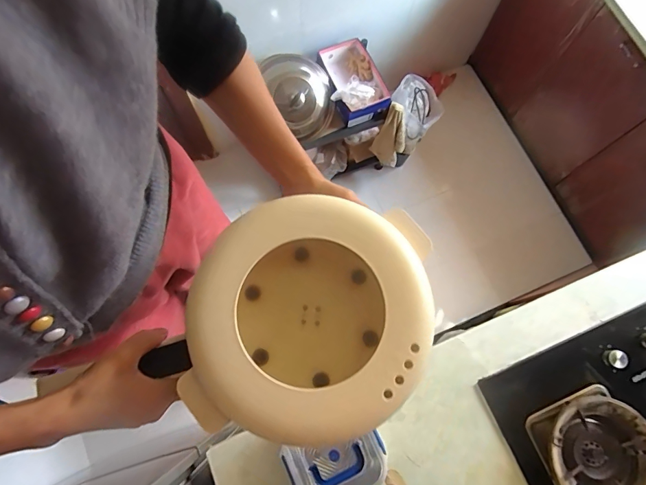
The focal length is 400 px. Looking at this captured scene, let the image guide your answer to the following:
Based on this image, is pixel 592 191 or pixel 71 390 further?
pixel 592 191

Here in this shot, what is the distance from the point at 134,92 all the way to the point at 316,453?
30.86 inches

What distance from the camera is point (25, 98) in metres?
0.19

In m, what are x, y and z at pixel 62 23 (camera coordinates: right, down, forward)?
(-0.130, -0.109, 0.202)

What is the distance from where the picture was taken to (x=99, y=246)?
0.28m

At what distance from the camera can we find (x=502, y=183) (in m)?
1.91

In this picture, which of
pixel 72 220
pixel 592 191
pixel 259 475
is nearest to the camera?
pixel 72 220

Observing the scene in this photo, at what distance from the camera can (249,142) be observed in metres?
0.46

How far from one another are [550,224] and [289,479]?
1.56 meters

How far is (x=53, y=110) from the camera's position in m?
0.20

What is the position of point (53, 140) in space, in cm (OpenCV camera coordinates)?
(-14.0, -5.3, 21.1)

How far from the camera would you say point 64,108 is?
212 millimetres

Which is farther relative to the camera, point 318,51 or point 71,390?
point 318,51

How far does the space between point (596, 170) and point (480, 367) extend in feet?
3.68

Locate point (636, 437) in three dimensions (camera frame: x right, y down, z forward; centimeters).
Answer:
(65.8, 41.1, 85.2)

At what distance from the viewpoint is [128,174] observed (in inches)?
10.69

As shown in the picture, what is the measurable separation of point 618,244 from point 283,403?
1797 millimetres

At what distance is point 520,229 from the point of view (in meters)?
1.83

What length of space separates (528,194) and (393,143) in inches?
29.77

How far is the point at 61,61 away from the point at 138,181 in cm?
8.9

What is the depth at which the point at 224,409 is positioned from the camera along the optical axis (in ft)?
1.13

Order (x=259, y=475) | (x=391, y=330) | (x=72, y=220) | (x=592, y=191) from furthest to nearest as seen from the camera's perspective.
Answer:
(x=592, y=191)
(x=259, y=475)
(x=391, y=330)
(x=72, y=220)

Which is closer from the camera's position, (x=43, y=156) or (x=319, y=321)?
(x=43, y=156)
